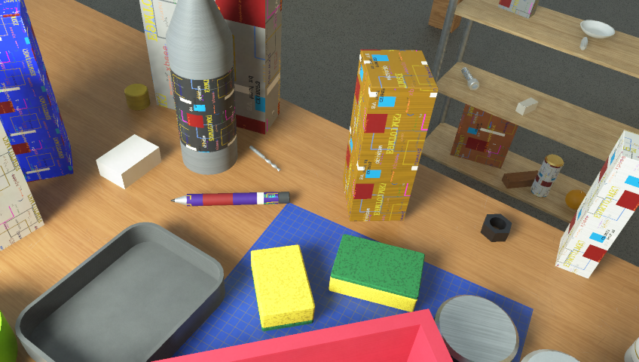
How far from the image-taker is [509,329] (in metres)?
0.541

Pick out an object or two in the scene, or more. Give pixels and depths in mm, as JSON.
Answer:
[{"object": "nut", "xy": [497, 223], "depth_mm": 687}, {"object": "sponge", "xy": [282, 287], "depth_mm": 562}, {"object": "box", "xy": [386, 133], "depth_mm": 584}]

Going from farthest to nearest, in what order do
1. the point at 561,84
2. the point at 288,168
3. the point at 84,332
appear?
the point at 561,84, the point at 288,168, the point at 84,332

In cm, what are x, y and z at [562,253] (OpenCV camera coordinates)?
(28.8, 8.6, 63.4)

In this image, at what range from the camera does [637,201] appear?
551 millimetres

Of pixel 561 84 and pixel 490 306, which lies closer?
pixel 490 306

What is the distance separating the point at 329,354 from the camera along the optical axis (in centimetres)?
48.9

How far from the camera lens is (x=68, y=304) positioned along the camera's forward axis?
56.3 cm

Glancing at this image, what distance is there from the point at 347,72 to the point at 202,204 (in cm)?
149.5

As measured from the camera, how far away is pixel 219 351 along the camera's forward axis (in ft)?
1.506

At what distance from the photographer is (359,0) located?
100.30 inches

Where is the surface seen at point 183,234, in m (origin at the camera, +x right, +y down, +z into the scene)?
(-0.164, 0.065, 0.646)

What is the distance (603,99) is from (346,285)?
1878 mm

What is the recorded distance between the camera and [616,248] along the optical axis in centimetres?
150.8

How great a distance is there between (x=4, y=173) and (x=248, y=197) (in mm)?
269

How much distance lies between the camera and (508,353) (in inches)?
20.53

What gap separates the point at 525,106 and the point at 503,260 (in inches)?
37.88

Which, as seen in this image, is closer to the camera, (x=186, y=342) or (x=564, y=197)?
(x=186, y=342)
